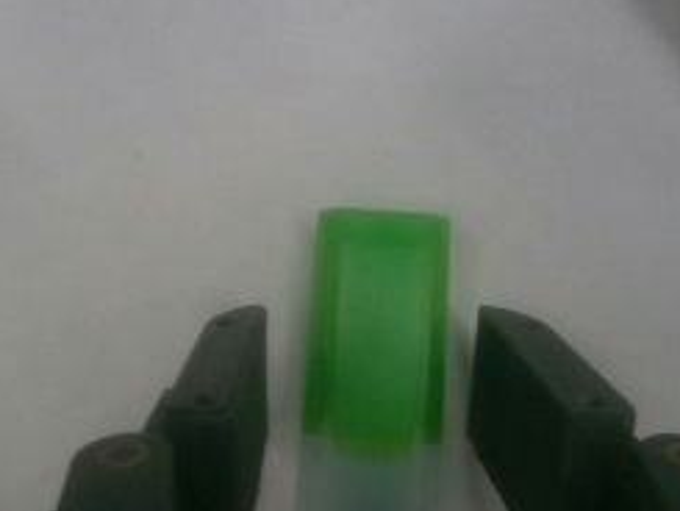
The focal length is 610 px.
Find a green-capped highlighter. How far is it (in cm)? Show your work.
Position in the image: (367, 498)
Endpoints: (304, 425), (440, 430)
Span in the image = √((440 − 304)² + (430 − 425)²) = 136 px
Real span ≈ 2.3 cm
Distance from the camera = focal length × real span / span in the image = 610 × 2.3 / 136 = 10.3 cm
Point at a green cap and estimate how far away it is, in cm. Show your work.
Position in the image: (378, 290)
Endpoints: (372, 454), (382, 213)
Span in the image = √((382 − 372)² + (454 − 213)²) = 241 px
Real span ≈ 4.1 cm
Distance from the camera = focal length × real span / span in the image = 610 × 4.1 / 241 = 10.4 cm
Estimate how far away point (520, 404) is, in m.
0.079
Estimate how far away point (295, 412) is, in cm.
11.4
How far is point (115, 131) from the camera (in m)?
0.123
